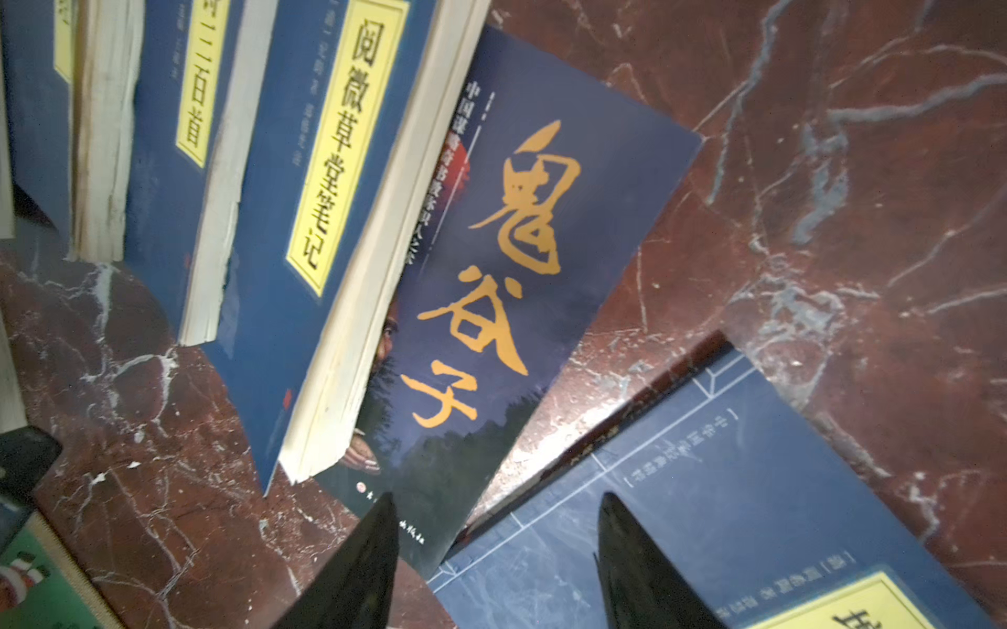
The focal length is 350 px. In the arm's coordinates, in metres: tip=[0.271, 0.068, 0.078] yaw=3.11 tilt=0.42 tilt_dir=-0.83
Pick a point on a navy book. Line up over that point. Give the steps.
Navy book: at (564, 164)
Where the gripper would land: (533, 423)
Error right in the image ≈ 0.009 m
Error up in the image ≈ 0.091 m
Image right, in the arm's axes = (cos(yaw), sin(yaw)) = (cos(3.11), sin(3.11)) = (-1.000, 0.032)
Image up, in the arm's axes = (-sin(yaw), cos(yaw)) = (-0.032, -1.000)
Move = error right * image right + error up * image up = 0.009 * (-1.000, 0.032) + 0.091 * (-0.032, -1.000) = (-0.012, -0.091) m
Target = tip + move = (0.271, 0.068) + (-0.012, -0.091) = (0.259, -0.023) m
Length of the move = sqrt((-0.012)^2 + (-0.091)^2) = 0.092 m
Lined up before moving (within 0.02 m)? 0.092 >= 0.02, so no
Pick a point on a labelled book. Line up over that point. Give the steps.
Labelled book: at (368, 62)
Where the gripper would land: (533, 423)
Error right in the image ≈ -0.052 m
Error up in the image ≈ 0.119 m
Image right, in the arm's axes = (cos(yaw), sin(yaw)) = (cos(3.11), sin(3.11)) = (-1.000, 0.032)
Image up, in the arm's axes = (-sin(yaw), cos(yaw)) = (-0.032, -1.000)
Move = error right * image right + error up * image up = -0.052 * (-1.000, 0.032) + 0.119 * (-0.032, -1.000) = (0.048, -0.121) m
Target = tip + move = (0.271, 0.068) + (0.048, -0.121) = (0.319, -0.053) m
Length of the move = sqrt(0.048^2 + (-0.121)^2) = 0.130 m
Lined up before moving (within 0.02 m)? 0.130 >= 0.02, so no
